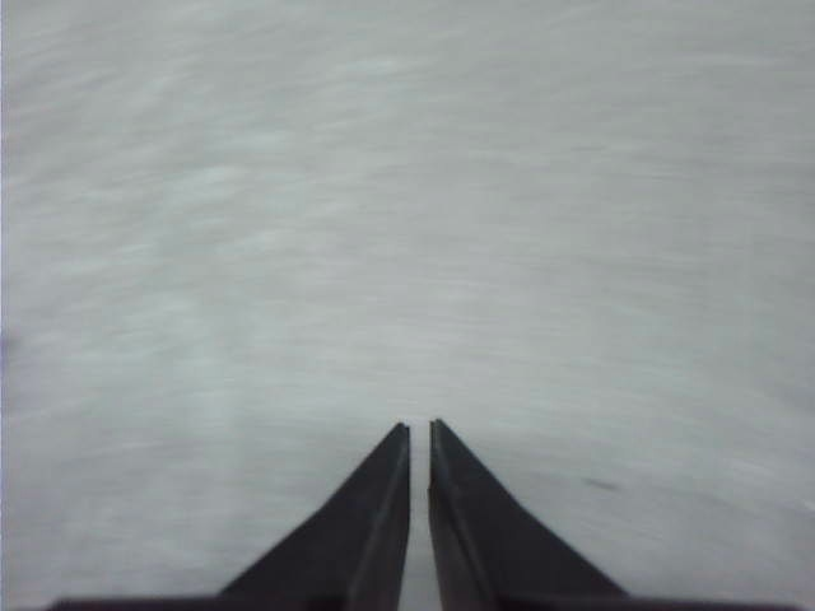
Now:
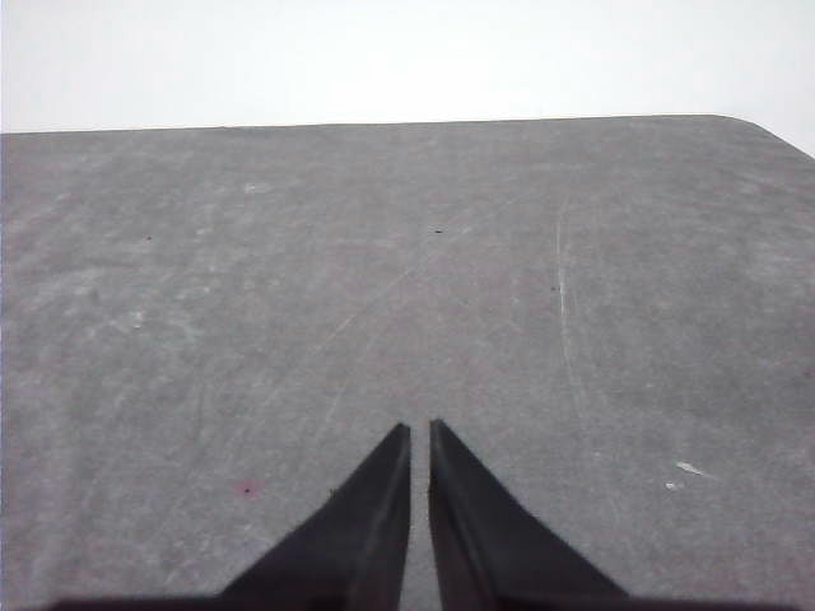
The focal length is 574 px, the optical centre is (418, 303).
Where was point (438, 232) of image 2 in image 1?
[577, 151]
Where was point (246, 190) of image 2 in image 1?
[360, 72]
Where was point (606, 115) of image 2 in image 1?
out of view
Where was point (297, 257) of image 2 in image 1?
[422, 173]
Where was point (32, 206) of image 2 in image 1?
[139, 77]
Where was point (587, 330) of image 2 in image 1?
[745, 305]
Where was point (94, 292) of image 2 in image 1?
[220, 200]
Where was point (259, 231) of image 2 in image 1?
[378, 132]
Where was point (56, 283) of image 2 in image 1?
[180, 184]
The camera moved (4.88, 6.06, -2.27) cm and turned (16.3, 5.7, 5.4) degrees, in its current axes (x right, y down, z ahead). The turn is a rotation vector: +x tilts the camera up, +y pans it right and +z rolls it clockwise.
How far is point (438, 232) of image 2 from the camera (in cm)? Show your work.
In image 1: (577, 151)
Lens distortion: small
Corrected for the turn = (577, 151) rotated by (-16.3, -5.7, -5.4) degrees = (506, 308)
Shift in y = 308 - 232 = 76 px
Pixels from centre = 308 - 303 = 5 px
Depth = (focal length * move down - pixels from centre * move ahead) / shift = (574 * 6.06 - 5 * (-2.27)) / 76 = (3478.44 - (-11.35)) / 76 = 3489.79 / 76 = 45.9 cm
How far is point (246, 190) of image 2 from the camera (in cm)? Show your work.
In image 1: (360, 72)
Lens distortion: small
Corrected for the turn = (360, 72) rotated by (-16.3, -5.7, -5.4) degrees = (294, 253)
Shift in y = 253 - 190 = 63 px
Pixels from centre = 253 - 303 = -50 px
Depth = (focal length * move down - pixels from centre * move ahead) / shift = (574 * 6.06 - (-50) * (-2.27)) / 63 = (3478.44 - 113.5) / 63 = 3364.94 / 63 = 53.4 cm
